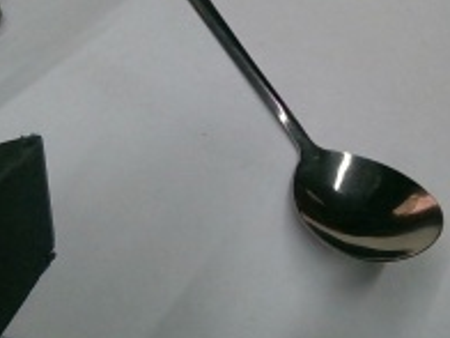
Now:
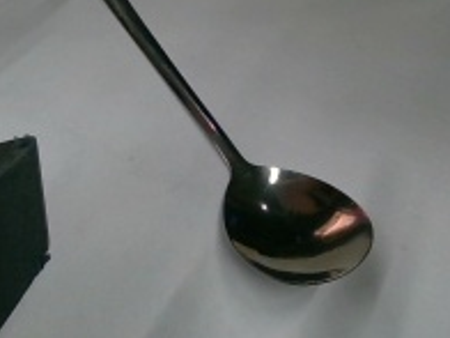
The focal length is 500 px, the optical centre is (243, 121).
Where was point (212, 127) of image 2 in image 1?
[281, 110]
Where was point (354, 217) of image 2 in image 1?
[425, 204]
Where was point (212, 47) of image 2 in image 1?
[280, 34]
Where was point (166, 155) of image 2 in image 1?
[237, 133]
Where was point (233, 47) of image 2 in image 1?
[300, 35]
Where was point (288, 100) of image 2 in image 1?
[354, 88]
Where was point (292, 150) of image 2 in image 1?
[360, 137]
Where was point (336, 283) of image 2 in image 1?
[404, 263]
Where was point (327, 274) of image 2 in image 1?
[396, 254]
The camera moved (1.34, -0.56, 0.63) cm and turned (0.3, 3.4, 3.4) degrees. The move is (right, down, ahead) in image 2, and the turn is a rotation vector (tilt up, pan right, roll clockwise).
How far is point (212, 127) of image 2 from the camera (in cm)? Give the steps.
Match in image 1: (281, 110)
Lens distortion: small
Without the rotation = (281, 110) rotated by (-0.3, -3.4, -3.4) degrees = (251, 111)
Shift in x = 251 − 212 = 39 px
Pixels from centre = 251 − 243 = 8 px
Depth = (focal length × move right − pixels from centre × move ahead) / shift = (500 × 1.34 − 8 × 0.63) / 39 = (670 − 5.04) / 39 = 664.96 / 39 = 17.1 cm
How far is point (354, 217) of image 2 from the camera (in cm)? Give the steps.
Match in image 1: (425, 204)
Lens distortion: small
Without the rotation = (425, 204) rotated by (-0.3, -3.4, -3.4) degrees = (397, 195)
Shift in x = 397 − 354 = 43 px
Pixels from centre = 397 − 243 = 154 px
Depth = (focal length × move right − pixels from centre × move ahead) / shift = (500 × 1.34 − 154 × 0.63) / 43 = (670 − 97.02) / 43 = 572.98 / 43 = 13.3 cm
